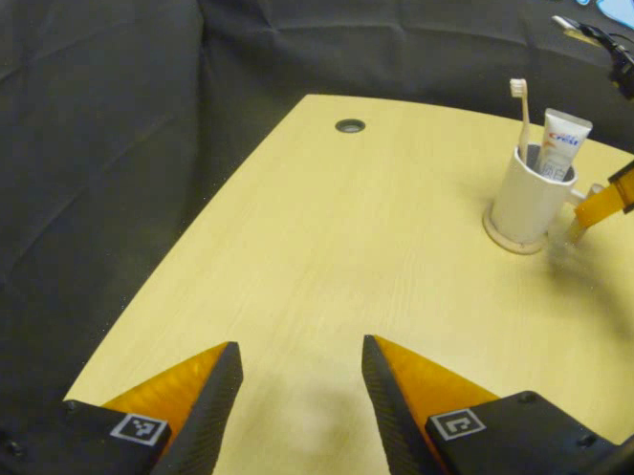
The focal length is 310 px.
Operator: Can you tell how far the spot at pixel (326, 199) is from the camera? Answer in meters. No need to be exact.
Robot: Somewhere near 0.42m.
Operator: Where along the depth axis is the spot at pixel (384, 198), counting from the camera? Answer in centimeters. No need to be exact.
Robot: Looks like 41cm.
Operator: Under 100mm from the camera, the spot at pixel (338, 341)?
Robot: No.
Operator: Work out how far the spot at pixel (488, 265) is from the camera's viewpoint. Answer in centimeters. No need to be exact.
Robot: I'd estimate 32cm.
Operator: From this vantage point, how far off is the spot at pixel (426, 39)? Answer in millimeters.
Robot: I'd estimate 520mm.
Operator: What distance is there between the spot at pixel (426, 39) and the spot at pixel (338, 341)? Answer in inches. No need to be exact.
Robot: Around 27in.
